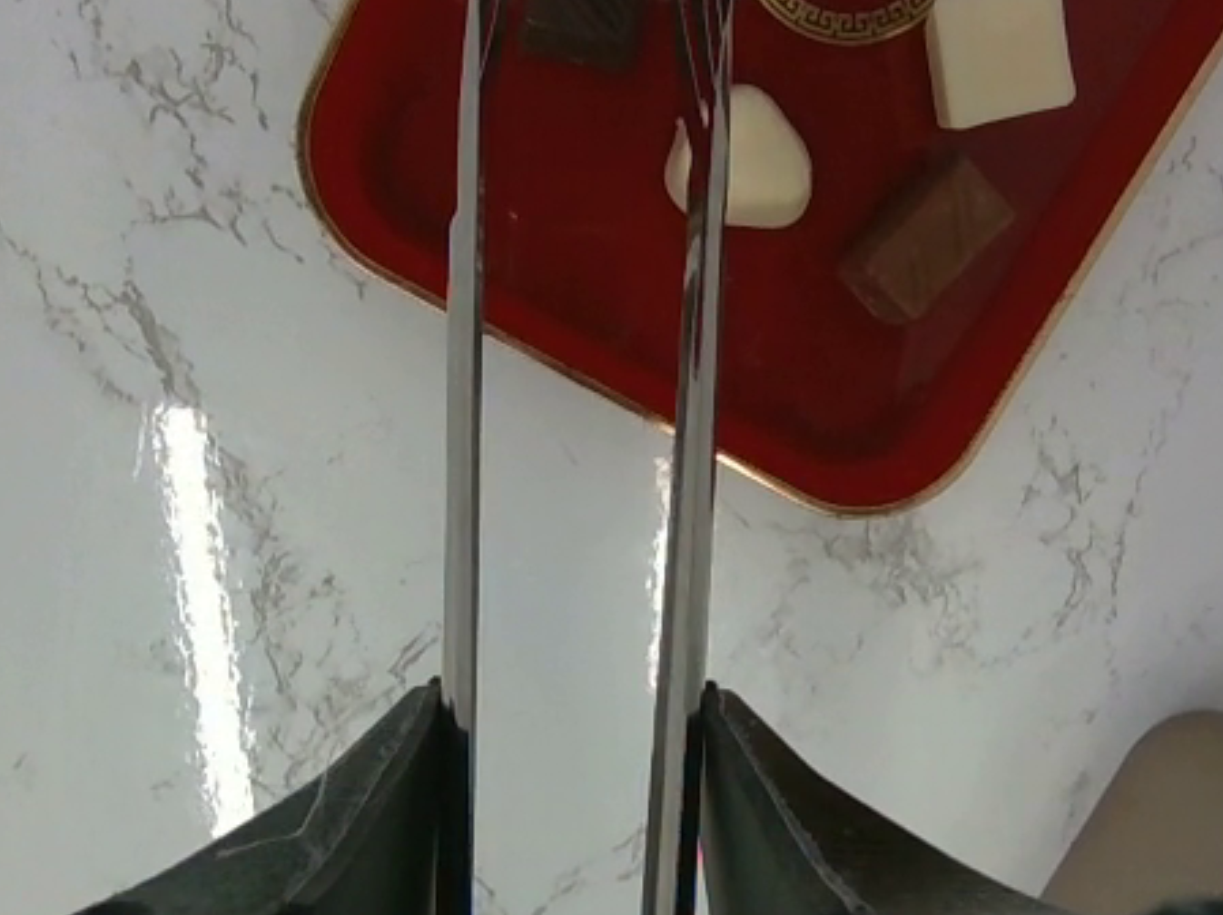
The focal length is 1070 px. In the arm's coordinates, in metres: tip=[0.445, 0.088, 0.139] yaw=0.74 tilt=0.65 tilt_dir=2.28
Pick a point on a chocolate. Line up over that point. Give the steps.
Chocolate: at (1001, 47)
Where the gripper would land: (562, 545)
Gap right in the image ≈ 0.094 m
Gap up in the image ≈ 0.110 m
Image right, in the arm's axes = (cos(yaw), sin(yaw)) = (cos(0.74), sin(0.74)) = (0.738, 0.674)
Image up, in the arm's axes = (-sin(yaw), cos(yaw)) = (-0.674, 0.738)
Move = gap right · image right + gap up · image up = 0.094 · (0.738, 0.674) + 0.110 · (-0.674, 0.738) = (-0.005, 0.145) m
New position = tip + move = (0.445, 0.088) + (-0.005, 0.145) = (0.440, 0.233) m
Length of the move = √((-0.005)² + 0.145²) = 0.145 m
Lined up already (within 0.02 m)? 0.145 ≥ 0.02, so no
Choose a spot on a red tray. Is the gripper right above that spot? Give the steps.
Red tray: at (535, 211)
Where the gripper would land: (562, 545)
Gap right in the image ≈ -0.005 m
Gap up in the image ≈ 0.080 m
Image right, in the arm's axes = (cos(yaw), sin(yaw)) = (cos(0.74), sin(0.74)) = (0.738, 0.674)
Image up, in the arm's axes = (-sin(yaw), cos(yaw)) = (-0.674, 0.738)
Move = gap right · image right + gap up · image up = -0.005 · (0.738, 0.674) + 0.080 · (-0.674, 0.738) = (-0.058, 0.056) m
New position = tip + move = (0.445, 0.088) + (-0.058, 0.056) = (0.387, 0.144) m
Length of the move = √((-0.058)² + 0.056²) = 0.081 m
Lined up (within 0.02 m)? 0.081 ≥ 0.02, so no
